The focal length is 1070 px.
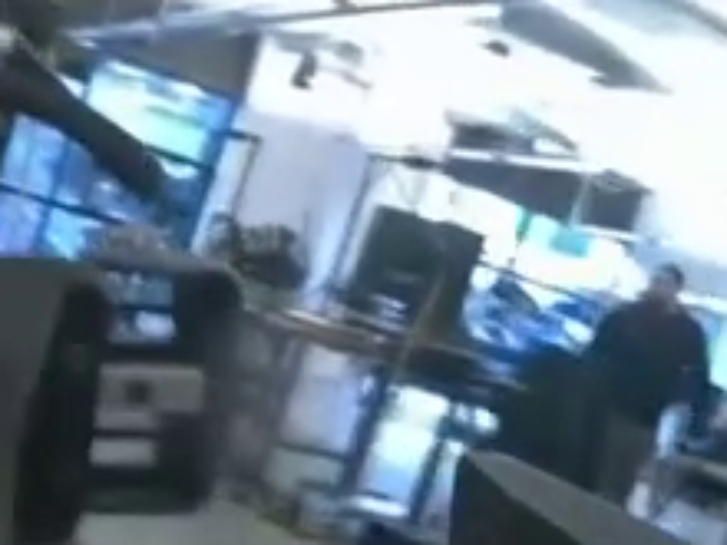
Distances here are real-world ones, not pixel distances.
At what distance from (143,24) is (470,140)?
1719 millimetres

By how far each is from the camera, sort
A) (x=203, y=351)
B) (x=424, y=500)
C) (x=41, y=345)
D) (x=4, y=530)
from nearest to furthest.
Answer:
(x=4, y=530), (x=41, y=345), (x=203, y=351), (x=424, y=500)

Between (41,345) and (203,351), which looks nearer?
(41,345)

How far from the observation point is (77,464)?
0.670 ft

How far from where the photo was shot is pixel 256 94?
540.1 centimetres

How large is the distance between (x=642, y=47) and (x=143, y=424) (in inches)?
207.22

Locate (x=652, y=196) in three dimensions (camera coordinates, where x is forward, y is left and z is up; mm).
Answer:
(5227, -1261, 338)

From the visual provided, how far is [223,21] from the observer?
17.717 ft

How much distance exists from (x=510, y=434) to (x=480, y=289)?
0.711 metres

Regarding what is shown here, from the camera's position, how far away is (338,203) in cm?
525.6

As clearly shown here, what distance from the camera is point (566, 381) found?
4737 mm

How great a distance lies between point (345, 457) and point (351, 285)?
81.6cm

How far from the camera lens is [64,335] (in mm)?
194

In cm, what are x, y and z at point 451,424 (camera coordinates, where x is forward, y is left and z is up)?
(485.4, -35.6, -66.8)

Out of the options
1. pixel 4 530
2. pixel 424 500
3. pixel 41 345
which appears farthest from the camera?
pixel 424 500

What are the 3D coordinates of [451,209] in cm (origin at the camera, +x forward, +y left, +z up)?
(529.2, -38.3, 29.4)

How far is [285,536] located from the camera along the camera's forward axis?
453.0 cm

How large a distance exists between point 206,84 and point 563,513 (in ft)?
17.926

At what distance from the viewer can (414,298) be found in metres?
5.070

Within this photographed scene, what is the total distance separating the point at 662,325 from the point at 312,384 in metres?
1.483

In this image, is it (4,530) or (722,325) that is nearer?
(4,530)

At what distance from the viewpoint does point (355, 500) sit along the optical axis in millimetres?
4735
